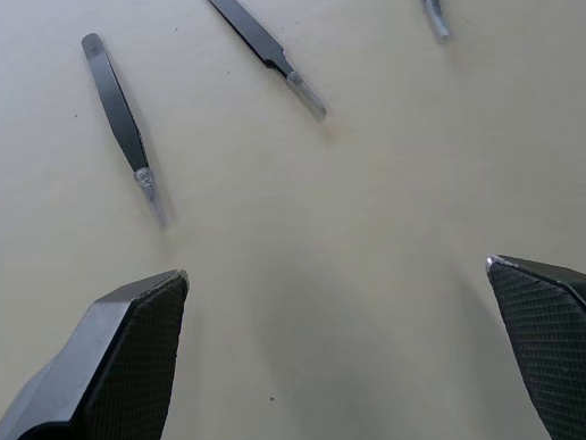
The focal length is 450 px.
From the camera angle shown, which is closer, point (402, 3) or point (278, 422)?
point (278, 422)

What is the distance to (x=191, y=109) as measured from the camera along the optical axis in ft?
0.546

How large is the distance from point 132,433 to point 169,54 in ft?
0.514

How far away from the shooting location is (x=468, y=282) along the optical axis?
11.9 cm

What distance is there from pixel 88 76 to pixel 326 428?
16.5cm

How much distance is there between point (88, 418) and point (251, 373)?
6.4 centimetres

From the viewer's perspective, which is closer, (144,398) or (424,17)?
(144,398)

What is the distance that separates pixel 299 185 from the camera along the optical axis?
14.3cm

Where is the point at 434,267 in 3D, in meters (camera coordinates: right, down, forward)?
(0.039, 0.013, 0.123)

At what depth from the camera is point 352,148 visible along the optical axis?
147 millimetres

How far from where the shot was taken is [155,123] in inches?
6.53

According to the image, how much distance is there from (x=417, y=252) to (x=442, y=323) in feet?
0.068

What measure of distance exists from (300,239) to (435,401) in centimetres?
5.7

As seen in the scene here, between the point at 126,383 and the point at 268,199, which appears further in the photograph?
the point at 268,199

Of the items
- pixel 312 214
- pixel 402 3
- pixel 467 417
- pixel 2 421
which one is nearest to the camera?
pixel 2 421

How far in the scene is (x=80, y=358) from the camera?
62 mm

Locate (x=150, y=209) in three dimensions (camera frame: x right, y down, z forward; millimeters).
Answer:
(-47, -3, 147)

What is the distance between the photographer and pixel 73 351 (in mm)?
64

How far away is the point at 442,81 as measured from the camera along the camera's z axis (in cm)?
15.5

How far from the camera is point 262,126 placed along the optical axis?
6.19 inches

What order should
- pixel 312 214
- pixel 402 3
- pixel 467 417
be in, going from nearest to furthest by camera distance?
pixel 467 417, pixel 312 214, pixel 402 3

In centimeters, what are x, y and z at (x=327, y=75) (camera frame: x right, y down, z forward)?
(1.3, -5.3, 16.4)

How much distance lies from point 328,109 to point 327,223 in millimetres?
45
